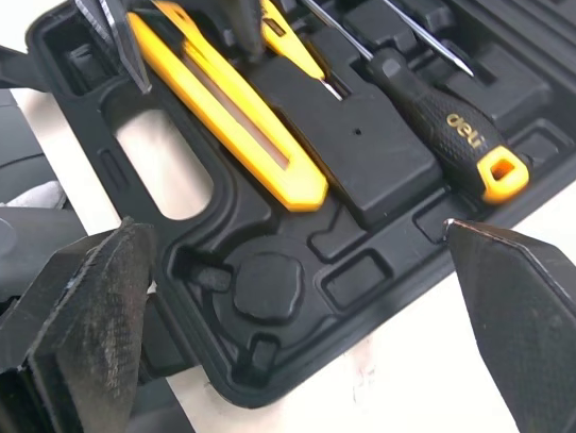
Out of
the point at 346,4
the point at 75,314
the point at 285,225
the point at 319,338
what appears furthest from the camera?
the point at 346,4

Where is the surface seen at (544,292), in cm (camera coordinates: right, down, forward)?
(4.0, 1.2, 6.6)

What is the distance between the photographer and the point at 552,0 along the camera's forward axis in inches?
7.50

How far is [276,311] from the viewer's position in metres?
0.152

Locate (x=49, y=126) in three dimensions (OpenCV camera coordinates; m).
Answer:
(-0.129, -0.049, 0.218)

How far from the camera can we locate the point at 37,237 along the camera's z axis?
0.375 m

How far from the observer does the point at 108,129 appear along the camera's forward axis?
18.5 cm

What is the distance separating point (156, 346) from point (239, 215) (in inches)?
2.34

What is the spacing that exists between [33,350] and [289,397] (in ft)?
0.372

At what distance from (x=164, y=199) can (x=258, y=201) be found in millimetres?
48

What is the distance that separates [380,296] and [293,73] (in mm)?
110

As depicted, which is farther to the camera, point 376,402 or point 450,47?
point 450,47

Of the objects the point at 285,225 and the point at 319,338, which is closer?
the point at 319,338

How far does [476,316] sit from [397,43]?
146 mm

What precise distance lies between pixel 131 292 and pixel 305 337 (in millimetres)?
83

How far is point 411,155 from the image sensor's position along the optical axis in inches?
6.70

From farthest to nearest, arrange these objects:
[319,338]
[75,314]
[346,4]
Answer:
[346,4] > [319,338] > [75,314]

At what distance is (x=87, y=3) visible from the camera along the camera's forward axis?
16.0 centimetres

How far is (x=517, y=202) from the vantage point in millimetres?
145

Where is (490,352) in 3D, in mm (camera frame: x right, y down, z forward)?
(40, 27, 83)

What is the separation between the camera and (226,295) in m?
0.163

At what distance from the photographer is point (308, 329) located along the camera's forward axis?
0.153m

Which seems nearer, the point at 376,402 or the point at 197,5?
the point at 376,402
